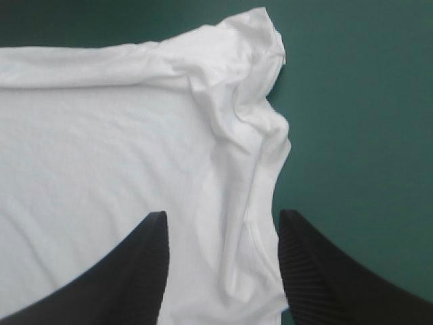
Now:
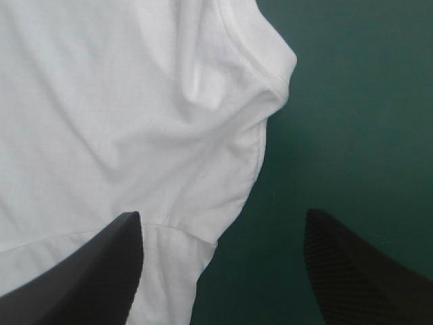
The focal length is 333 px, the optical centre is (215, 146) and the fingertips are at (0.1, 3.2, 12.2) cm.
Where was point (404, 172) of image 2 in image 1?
out of view
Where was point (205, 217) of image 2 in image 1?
out of view
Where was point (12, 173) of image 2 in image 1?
out of view
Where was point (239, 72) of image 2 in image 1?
[264, 279]
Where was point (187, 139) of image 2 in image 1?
[226, 320]
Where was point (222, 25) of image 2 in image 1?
[253, 243]
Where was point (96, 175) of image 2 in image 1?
out of view
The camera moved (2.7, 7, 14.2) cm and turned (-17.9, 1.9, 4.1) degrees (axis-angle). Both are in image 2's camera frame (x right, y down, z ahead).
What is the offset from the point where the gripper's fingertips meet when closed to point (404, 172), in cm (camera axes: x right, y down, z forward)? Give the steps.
In image 1: out of view, so can't triangulate
Depth by eye ≈ 23.0 cm
Right of the camera ≈ 12.9 cm
Down from the camera ≈ 1.8 cm
Offset = (right, down, depth) − fingertips = (12.9, 1.8, 23.0) − (0.1, 3.2, 12.2) = (12.8, -1.4, 10.8) cm
Between the fingers? no
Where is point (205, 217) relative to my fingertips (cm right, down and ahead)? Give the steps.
In image 1: out of view, so can't triangulate
Depth by eye ≈ 24.9 cm
Right of the camera = (x − centre x) × depth / focal length = (205 − 215) × 24.9 / 333 = -0.7 cm
Down from the camera = (y − centre y) × depth / focal length = (217 − 146) × 24.9 / 333 = 5.3 cm
Offset = (right, down, depth) − fingertips = (-0.7, 5.3, 24.9) − (0.1, 3.2, 12.2) = (-0.8, 2.1, 12.7) cm
Between the fingers? no
